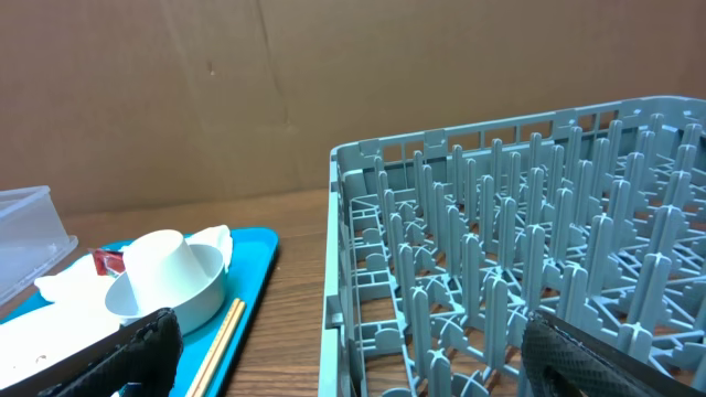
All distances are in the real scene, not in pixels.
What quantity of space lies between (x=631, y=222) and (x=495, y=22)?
0.323 m

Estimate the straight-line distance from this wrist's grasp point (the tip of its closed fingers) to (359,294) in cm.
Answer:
27.0

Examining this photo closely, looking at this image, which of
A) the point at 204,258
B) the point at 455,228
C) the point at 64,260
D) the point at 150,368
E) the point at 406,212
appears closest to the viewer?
the point at 150,368

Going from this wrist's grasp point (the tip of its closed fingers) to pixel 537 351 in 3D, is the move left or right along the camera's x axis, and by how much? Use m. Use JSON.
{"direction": "right", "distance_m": 0.047}

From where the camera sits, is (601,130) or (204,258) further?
(601,130)

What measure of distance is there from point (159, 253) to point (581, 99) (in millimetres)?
624

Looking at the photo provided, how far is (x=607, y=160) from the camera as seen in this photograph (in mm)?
469

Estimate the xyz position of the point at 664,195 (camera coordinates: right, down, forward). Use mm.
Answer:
(377, -2, 424)

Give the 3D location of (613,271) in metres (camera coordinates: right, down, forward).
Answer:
(0.242, 0.069, 0.325)

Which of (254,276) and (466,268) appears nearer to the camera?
(466,268)

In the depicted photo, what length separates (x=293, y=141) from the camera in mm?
615

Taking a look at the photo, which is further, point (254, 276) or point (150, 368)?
point (254, 276)

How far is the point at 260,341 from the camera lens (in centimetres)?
33.6

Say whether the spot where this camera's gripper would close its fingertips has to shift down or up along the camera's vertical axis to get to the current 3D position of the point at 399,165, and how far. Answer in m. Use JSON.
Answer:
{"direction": "up", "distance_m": 0.080}

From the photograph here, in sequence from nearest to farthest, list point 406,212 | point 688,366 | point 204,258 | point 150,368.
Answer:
point 150,368
point 688,366
point 204,258
point 406,212

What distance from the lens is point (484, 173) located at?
0.507 meters

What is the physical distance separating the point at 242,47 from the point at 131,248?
1.139ft

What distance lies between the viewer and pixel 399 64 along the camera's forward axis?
1.804 ft

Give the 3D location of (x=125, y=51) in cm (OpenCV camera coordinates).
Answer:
(-35.7, -23.2, 56.4)

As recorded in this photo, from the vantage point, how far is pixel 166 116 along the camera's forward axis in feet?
1.997

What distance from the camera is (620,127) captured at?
0.485 m

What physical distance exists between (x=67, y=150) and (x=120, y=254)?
1.124 ft

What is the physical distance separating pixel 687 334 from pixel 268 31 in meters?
0.578

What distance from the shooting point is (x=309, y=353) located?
31.5 centimetres

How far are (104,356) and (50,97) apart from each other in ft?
2.439

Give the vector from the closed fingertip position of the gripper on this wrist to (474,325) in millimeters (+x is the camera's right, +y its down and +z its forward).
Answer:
(107, 75, 209)

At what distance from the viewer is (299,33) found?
53.6cm
